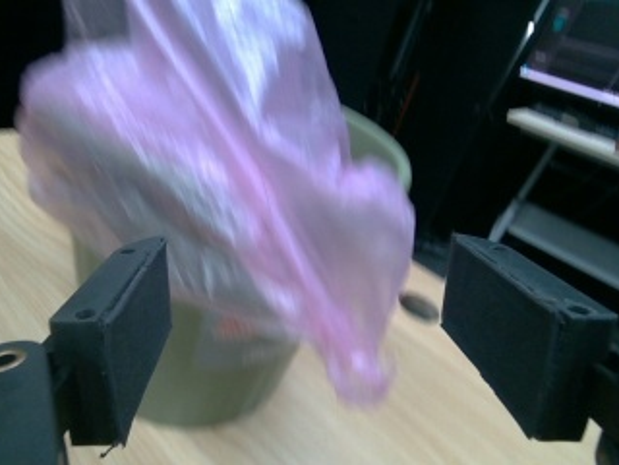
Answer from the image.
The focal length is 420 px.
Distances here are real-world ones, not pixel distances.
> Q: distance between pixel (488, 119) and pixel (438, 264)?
about 0.69 m
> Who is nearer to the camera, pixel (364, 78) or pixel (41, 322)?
pixel (41, 322)
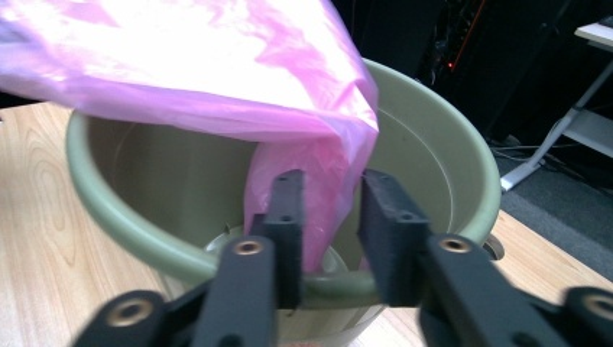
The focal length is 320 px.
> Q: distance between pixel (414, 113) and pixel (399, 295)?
about 0.17 m
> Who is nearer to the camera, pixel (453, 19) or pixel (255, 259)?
pixel (255, 259)
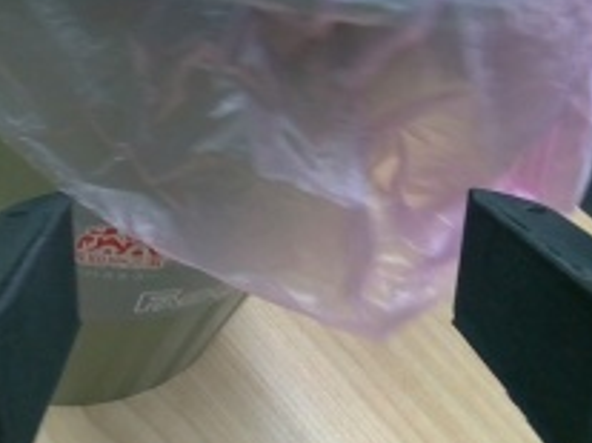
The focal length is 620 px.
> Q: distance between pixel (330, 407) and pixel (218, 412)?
about 0.05 m
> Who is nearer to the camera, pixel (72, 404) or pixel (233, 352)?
pixel (72, 404)
